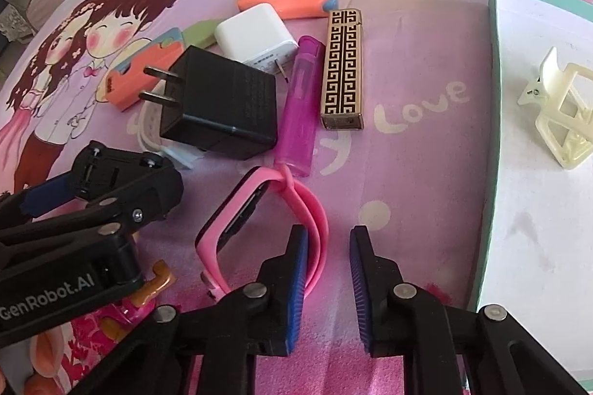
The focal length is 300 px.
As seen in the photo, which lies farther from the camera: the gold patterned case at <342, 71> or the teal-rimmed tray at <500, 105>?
I think the gold patterned case.
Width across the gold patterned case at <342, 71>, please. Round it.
My estimate is 2 cm.
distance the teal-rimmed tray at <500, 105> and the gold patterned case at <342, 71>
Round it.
roughly 8 cm
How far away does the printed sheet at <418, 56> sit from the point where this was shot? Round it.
Approximately 16 cm.
